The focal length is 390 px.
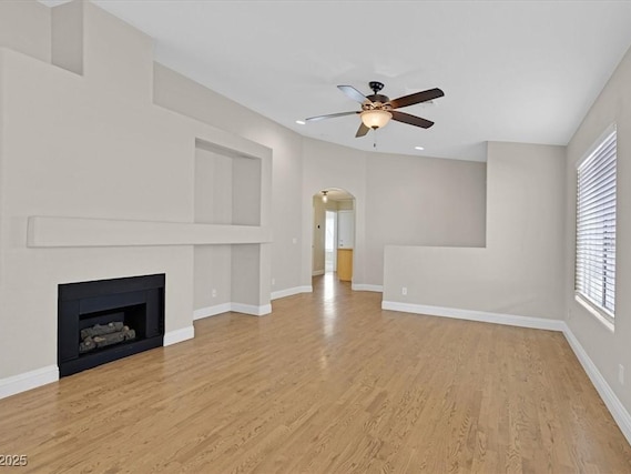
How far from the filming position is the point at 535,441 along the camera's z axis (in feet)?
8.38

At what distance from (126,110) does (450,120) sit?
13.5 feet

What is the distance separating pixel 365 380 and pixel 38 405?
2.58 m

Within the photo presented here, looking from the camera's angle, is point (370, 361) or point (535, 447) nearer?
point (535, 447)

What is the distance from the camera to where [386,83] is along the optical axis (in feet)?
14.7

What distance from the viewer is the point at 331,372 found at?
3.73 metres

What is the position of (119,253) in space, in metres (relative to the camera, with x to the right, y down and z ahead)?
(-1.97, 0.17, 3.95)

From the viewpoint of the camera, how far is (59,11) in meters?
3.77

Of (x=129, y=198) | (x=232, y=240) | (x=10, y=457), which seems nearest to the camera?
(x=10, y=457)

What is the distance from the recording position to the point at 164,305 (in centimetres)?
447

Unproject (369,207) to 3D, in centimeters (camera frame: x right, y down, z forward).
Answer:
(129, -71, 928)

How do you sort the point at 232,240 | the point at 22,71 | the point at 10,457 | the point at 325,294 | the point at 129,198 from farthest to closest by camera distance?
1. the point at 325,294
2. the point at 232,240
3. the point at 129,198
4. the point at 22,71
5. the point at 10,457

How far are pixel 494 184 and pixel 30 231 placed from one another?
19.5 ft

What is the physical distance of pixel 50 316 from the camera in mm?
3355

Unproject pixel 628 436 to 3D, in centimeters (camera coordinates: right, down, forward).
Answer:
(209, 134, 259)

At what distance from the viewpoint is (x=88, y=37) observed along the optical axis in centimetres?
366

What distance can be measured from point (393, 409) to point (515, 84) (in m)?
3.40

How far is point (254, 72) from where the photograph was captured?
474cm

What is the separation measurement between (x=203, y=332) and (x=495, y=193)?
4.80 meters

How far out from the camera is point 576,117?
4.56 meters

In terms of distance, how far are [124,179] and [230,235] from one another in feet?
5.60

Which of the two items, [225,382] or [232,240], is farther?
[232,240]

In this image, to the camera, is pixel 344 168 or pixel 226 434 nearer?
pixel 226 434
